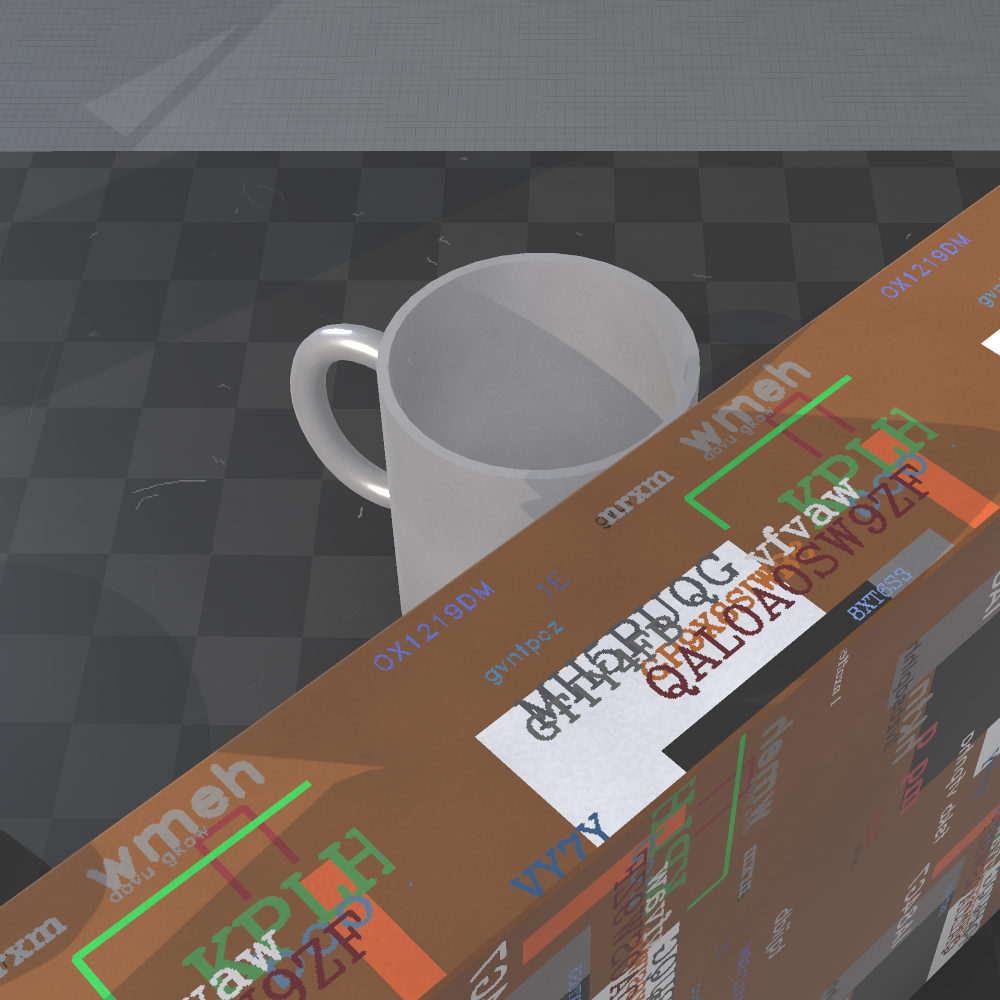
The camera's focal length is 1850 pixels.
Determine whether the spot at 602,20 or the spot at 856,313 is closer to the camera. Answer in a sentence.
Answer: From the camera's viewpoint, the closer of the spot at 602,20 and the spot at 856,313 is the spot at 856,313.
Check which of the spot at 749,652 and the spot at 989,695 is farther from the camera. Answer in a sentence.
Answer: Between the spot at 749,652 and the spot at 989,695, the one lying at greater depth is the spot at 989,695.
For this image, determine the depth of the spot at 116,763. Round it. Answer in a sentence.
Answer: The spot at 116,763 lies at roughly 51 cm from the camera.
Could you work out the distance between the spot at 749,652 and the spot at 710,751? Round it. Answer in a sentence.
Answer: The Euclidean distance from the spot at 749,652 to the spot at 710,751 measures 2 cm.
Does the camera see the spot at 710,751 at a greater distance than the spot at 529,459? Yes or no?
Answer: No
How long would a straight line from the spot at 989,695 to the spot at 529,459 be? Round it. Reply in plain English.
Answer: Straight-line distance, the spot at 989,695 to the spot at 529,459: 22 cm.
